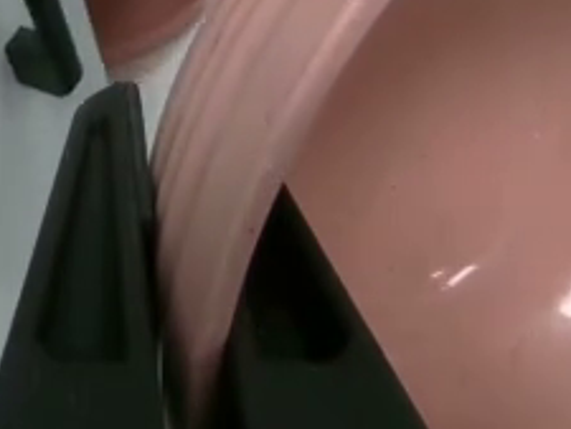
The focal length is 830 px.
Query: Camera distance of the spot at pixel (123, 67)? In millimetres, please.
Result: Its depth is about 498 mm.
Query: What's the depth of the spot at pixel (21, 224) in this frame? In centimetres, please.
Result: 31.9 cm from the camera.
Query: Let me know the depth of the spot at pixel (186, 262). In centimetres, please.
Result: Roughly 8.6 cm from the viewpoint.
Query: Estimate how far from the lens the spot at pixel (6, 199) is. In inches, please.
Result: 11.9 in from the camera.
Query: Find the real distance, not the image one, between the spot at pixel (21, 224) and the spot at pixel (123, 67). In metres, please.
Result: About 0.202 m apart.
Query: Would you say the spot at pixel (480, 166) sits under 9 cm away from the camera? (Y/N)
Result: N
